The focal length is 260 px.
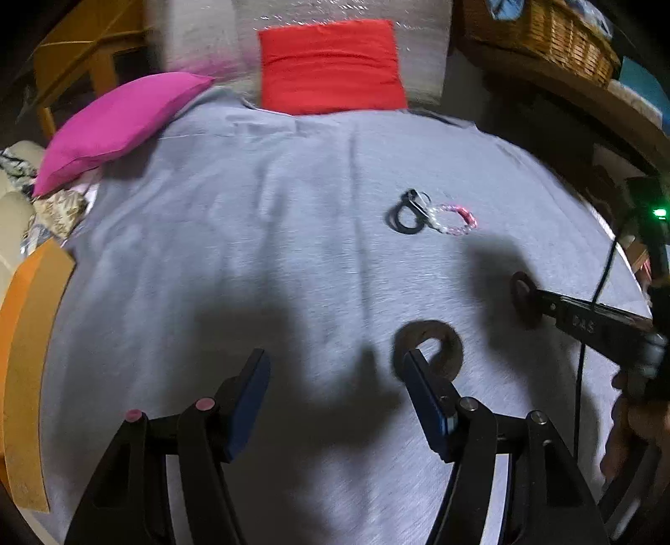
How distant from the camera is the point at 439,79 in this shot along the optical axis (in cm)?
61.1

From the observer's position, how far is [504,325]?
0.165 meters

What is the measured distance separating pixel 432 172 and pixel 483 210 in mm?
87

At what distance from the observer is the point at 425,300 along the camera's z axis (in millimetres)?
179

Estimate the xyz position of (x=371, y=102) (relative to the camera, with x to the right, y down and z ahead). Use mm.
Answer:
(95, -476, 533)

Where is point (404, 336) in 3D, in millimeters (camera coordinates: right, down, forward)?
(46, 32, 164)

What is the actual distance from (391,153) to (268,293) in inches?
10.66

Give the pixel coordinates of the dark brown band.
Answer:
(429,345)

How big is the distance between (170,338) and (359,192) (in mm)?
231

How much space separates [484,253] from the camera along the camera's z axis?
20.7 cm

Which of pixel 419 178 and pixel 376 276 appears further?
pixel 419 178

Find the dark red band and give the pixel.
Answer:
[521, 293]

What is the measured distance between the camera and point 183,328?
0.176m

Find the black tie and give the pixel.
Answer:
(404, 218)

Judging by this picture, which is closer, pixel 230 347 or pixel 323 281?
pixel 230 347

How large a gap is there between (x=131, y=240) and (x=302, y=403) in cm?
28.3

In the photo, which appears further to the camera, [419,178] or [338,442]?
[419,178]

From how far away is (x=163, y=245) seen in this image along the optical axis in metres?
0.232

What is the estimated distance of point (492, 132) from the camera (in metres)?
0.742

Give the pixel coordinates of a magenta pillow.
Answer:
(117,122)

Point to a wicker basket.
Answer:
(544, 37)

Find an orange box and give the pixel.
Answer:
(25, 335)

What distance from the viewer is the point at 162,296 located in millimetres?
195
